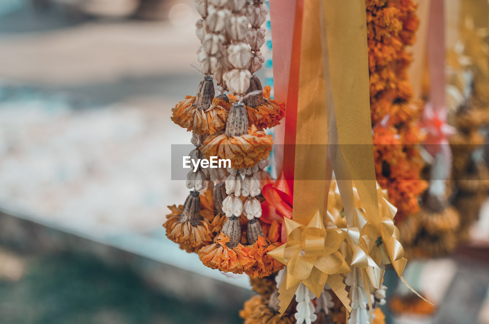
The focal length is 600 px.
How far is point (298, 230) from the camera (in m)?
0.397
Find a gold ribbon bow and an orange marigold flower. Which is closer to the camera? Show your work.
Gold ribbon bow: pixel (376, 241), depth ≈ 42.7 cm
Orange marigold flower: pixel (239, 147), depth ≈ 37.6 cm
Compare the depths: 37.6 < 42.7
Closer to the camera: orange marigold flower
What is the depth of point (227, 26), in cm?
37.8
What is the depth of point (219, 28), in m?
0.375
